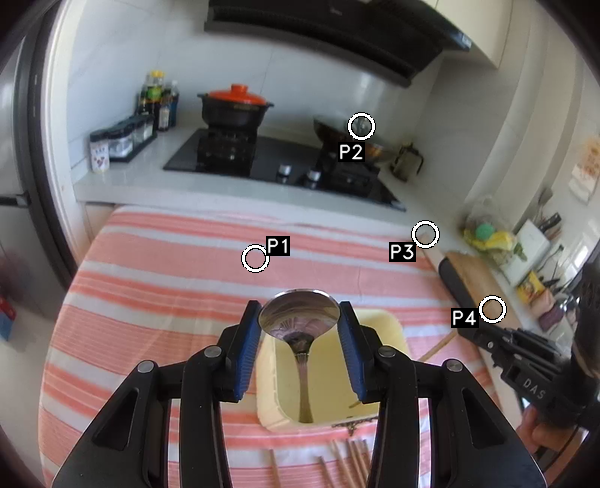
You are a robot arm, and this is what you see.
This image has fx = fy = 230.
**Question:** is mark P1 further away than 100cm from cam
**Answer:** No

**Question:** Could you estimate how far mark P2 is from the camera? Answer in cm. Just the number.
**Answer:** 71.5

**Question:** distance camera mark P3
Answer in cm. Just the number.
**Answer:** 66.6

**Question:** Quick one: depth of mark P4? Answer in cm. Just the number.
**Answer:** 43.1

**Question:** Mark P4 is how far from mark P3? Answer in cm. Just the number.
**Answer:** 32.7

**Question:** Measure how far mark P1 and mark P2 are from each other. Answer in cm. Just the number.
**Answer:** 60.6

